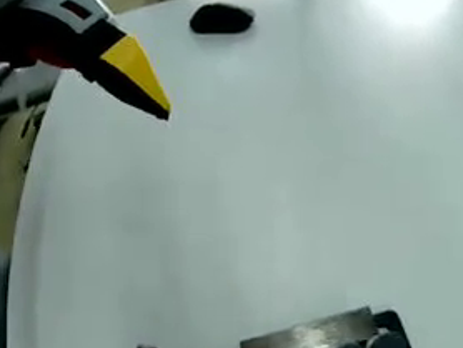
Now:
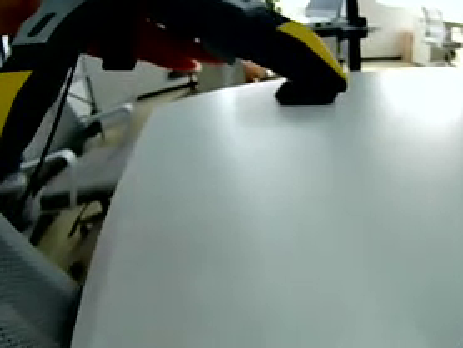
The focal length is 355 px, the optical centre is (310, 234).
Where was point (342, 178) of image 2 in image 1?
[214, 145]
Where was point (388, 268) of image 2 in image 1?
[219, 256]
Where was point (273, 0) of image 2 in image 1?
out of view
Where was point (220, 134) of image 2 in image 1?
hidden
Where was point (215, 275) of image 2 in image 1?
[95, 253]
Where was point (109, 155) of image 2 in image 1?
hidden
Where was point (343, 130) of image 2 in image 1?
[239, 76]
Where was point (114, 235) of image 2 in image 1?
[30, 206]
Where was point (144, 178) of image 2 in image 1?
[56, 137]
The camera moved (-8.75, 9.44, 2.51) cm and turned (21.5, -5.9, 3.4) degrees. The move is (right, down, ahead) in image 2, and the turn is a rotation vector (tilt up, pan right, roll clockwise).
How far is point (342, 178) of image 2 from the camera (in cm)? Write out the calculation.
In image 1: (214, 145)
Lens distortion: too large to triangulate
Depth ≈ 31.3 cm
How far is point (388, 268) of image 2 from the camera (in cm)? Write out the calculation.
In image 1: (219, 256)
Lens distortion: small
Corrected for the turn = (219, 256) rotated by (-21.5, 5.9, -3.4) degrees = (256, 403)
Disparity in y = 403 - 268 = 135 px
Pixels from centre = 403 - 234 = 169 px
Depth = (focal length · move down - pixels from centre · move ahead) / disparity = (355 · 9.44 - 169 · 2.51) / 135 = (3351.2 - 424.19) / 135 = 2927.01 / 135 = 21.7 cm
